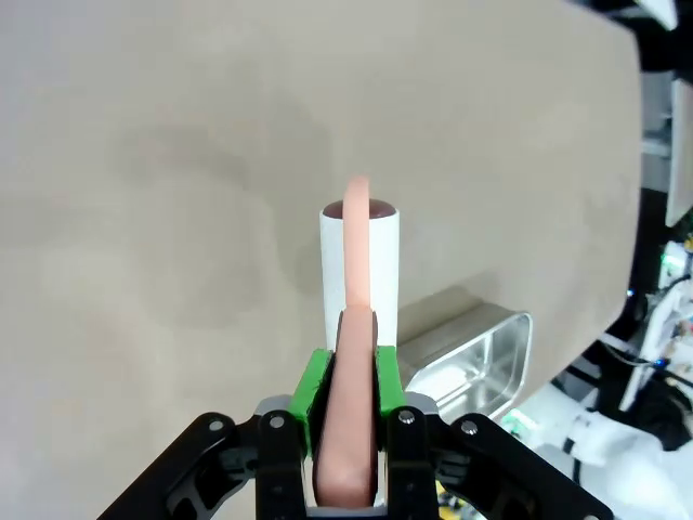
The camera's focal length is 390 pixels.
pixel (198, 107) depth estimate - 9.0 in
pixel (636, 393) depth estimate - 64.3 in
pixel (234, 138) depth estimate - 9.7 in
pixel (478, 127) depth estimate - 13.9 in
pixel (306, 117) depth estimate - 10.6 in
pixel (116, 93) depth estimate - 7.9 in
